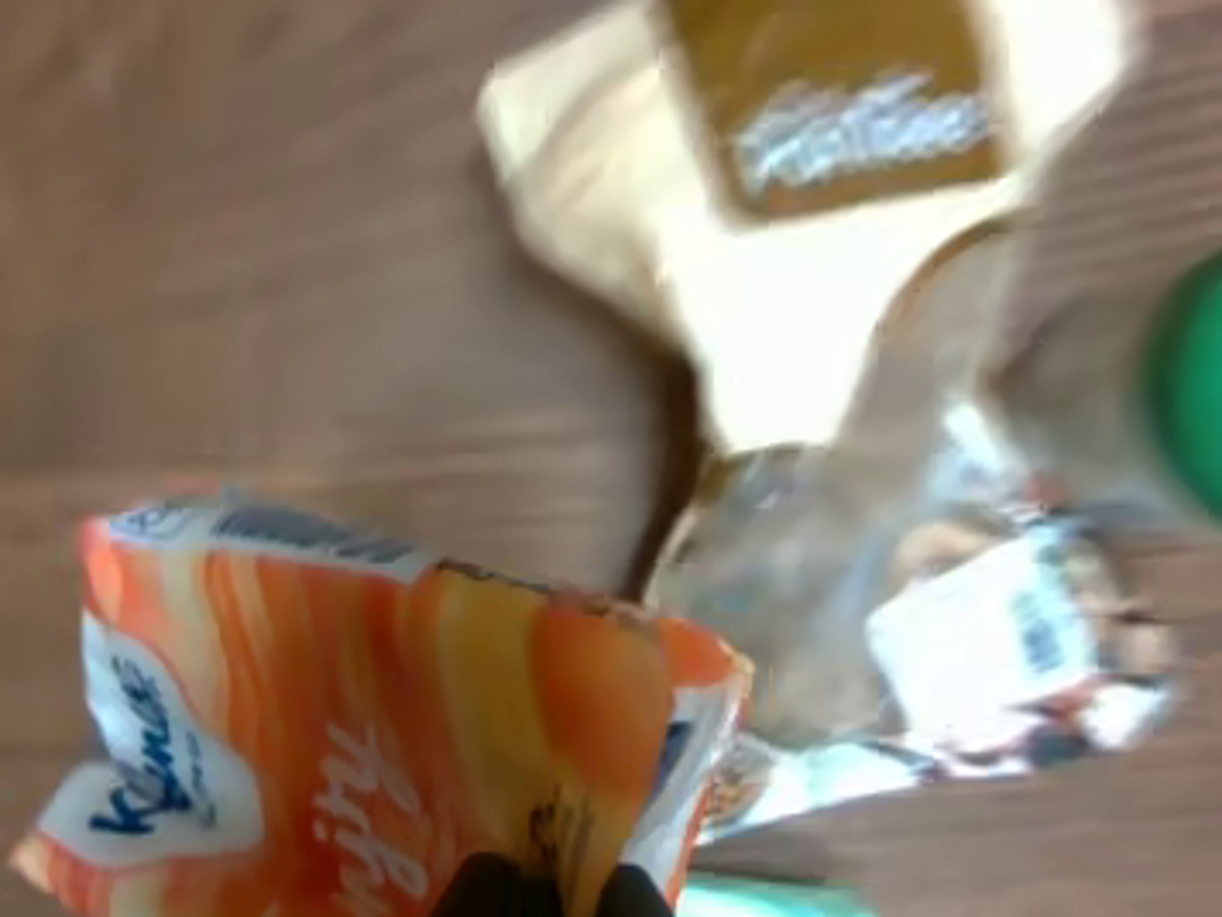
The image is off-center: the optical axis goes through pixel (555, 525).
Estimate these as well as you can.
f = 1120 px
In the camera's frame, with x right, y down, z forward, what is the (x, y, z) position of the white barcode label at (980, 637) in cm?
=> (10.7, 2.8, 27.8)
